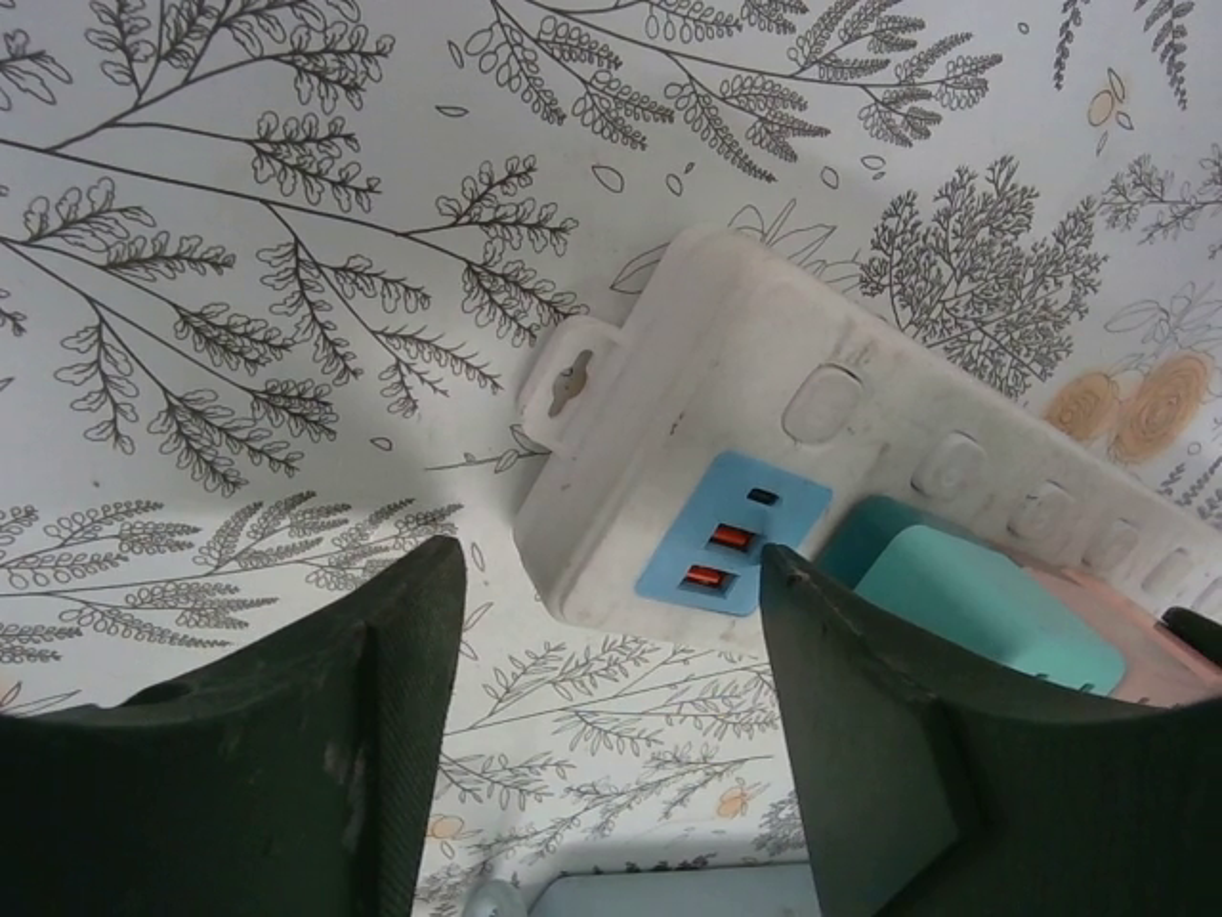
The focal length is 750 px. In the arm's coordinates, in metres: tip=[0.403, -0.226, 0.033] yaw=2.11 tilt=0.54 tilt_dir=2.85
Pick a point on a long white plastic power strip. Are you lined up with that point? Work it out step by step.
Long white plastic power strip: at (688, 383)
Going straight down, the gripper lands at: (609, 554)
Error right in the image ~ 0.011 m
Error up in the image ~ 0.039 m
Image right, in the arm's axes = (cos(yaw), sin(yaw)) = (cos(2.11), sin(2.11)) = (-0.513, 0.858)
Image up, in the arm's axes = (-sin(yaw), cos(yaw)) = (-0.858, -0.513)
Move = error right * image right + error up * image up = 0.011 * (-0.513, 0.858) + 0.039 * (-0.858, -0.513) = (-0.039, -0.011) m
New position = tip + move = (0.403, -0.226) + (-0.039, -0.011) = (0.364, -0.237) m
Distance to move = sqrt((-0.039)**2 + (-0.011)**2) = 0.041 m
Lined up (within 0.02 m)? 0.041 >= 0.02, so no
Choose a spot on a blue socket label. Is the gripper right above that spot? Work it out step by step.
Blue socket label: at (736, 535)
Going straight down, the gripper lands at: (609, 554)
Error right in the image ~ 0.022 m
Error up in the image ~ 0.004 m
Image right, in the arm's axes = (cos(yaw), sin(yaw)) = (cos(2.11), sin(2.11)) = (-0.513, 0.858)
Image up, in the arm's axes = (-sin(yaw), cos(yaw)) = (-0.858, -0.513)
Move = error right * image right + error up * image up = 0.022 * (-0.513, 0.858) + 0.004 * (-0.858, -0.513) = (-0.015, 0.017) m
New position = tip + move = (0.403, -0.226) + (-0.015, 0.017) = (0.388, -0.209) m
Distance to move = sqrt((-0.015)**2 + 0.017**2) = 0.023 m
Lined up (within 0.02 m)? 0.023 >= 0.02, so no
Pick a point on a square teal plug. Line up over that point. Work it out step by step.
Square teal plug: at (965, 597)
Going straight down, the gripper lands at: (609, 554)
Error right in the image ~ 0.051 m
Error up in the image ~ 0.002 m
Image right, in the arm's axes = (cos(yaw), sin(yaw)) = (cos(2.11), sin(2.11)) = (-0.513, 0.858)
Image up, in the arm's axes = (-sin(yaw), cos(yaw)) = (-0.858, -0.513)
Move = error right * image right + error up * image up = 0.051 * (-0.513, 0.858) + 0.002 * (-0.858, -0.513) = (-0.028, 0.043) m
New position = tip + move = (0.403, -0.226) + (-0.028, 0.043) = (0.375, -0.183) m
Distance to move = sqrt((-0.028)**2 + 0.043**2) = 0.051 m
Lined up already (within 0.02 m)? 0.051 >= 0.02, so no
